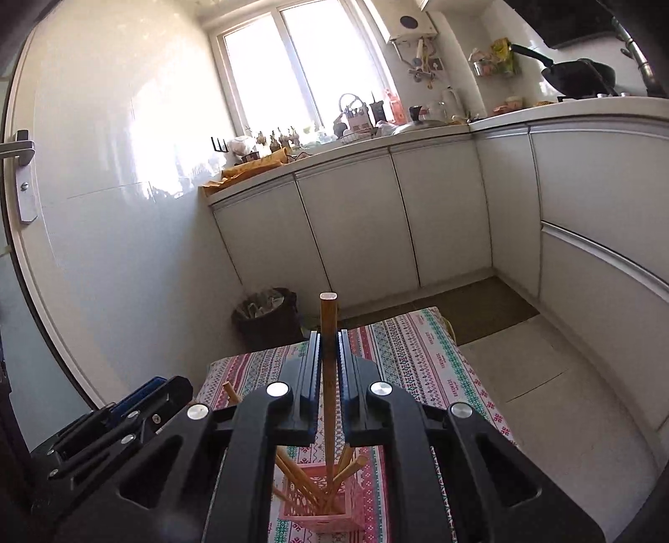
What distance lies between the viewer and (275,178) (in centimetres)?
101.2

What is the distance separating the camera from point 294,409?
75 millimetres

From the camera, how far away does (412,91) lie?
1.279 meters

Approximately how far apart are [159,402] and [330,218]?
3.347 ft

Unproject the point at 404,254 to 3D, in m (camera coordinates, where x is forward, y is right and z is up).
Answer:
(1.129, 0.338, 0.099)

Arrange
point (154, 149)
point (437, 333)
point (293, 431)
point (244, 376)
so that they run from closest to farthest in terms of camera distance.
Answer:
point (293, 431)
point (437, 333)
point (244, 376)
point (154, 149)

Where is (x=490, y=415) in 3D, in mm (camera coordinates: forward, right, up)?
(305, 254, -221)

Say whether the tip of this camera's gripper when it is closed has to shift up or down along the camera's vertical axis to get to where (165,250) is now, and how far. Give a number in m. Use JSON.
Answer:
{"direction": "up", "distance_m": 0.120}

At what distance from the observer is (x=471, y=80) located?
3.252ft

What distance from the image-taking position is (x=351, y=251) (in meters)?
1.129

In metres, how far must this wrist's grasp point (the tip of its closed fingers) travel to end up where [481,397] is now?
0.373

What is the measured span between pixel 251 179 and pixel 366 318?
2.703 ft

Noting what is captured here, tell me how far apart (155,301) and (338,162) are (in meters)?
0.845

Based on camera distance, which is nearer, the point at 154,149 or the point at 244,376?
the point at 244,376

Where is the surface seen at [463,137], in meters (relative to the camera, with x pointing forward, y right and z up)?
(0.907, 0.587, 0.611)

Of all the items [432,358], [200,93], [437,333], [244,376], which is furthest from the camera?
[200,93]

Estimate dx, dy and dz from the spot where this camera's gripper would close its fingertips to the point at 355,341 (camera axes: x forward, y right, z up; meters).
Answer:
(0.469, 0.059, -0.118)

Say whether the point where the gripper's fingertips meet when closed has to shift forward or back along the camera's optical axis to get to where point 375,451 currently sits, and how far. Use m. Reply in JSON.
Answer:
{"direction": "forward", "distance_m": 0.199}

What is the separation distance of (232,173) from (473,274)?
1.361 m

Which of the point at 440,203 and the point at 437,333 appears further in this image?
the point at 440,203

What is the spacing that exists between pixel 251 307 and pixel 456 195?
103.6cm

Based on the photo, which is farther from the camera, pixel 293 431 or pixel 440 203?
pixel 440 203

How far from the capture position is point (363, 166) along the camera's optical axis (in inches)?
38.85

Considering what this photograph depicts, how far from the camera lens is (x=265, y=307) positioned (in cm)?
112.0

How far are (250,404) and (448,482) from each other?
0.066 meters

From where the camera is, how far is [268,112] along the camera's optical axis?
4.886 feet

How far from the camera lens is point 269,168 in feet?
3.295
